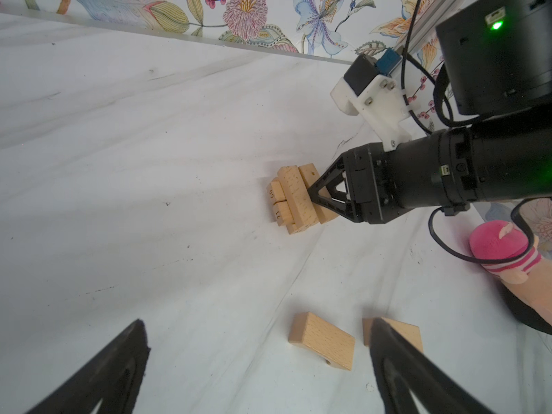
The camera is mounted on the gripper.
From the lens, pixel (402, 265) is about 0.373 meters away.
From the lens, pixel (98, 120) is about 0.261 meters away.
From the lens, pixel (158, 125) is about 0.293 meters away.
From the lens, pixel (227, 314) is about 0.239 meters away.
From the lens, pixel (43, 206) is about 0.205 meters away.
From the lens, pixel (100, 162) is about 0.243 meters away.
